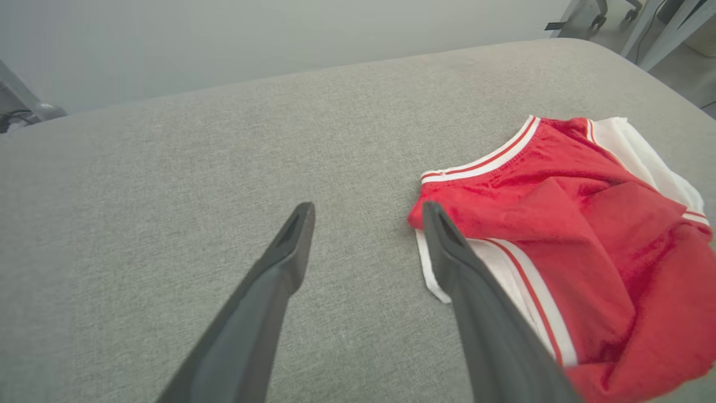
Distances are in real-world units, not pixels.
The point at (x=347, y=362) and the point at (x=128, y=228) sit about 19.8 cm from each other.
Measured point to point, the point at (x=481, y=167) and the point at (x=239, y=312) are 24.8 cm apart.
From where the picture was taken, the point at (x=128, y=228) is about 21.3 cm away.
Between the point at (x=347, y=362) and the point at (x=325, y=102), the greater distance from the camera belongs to the point at (x=325, y=102).
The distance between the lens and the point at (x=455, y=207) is 20.0 cm.
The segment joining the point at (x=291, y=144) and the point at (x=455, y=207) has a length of 16.7 cm.
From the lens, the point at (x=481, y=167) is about 25.8 cm away.
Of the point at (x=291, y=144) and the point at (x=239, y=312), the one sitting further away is the point at (x=291, y=144).
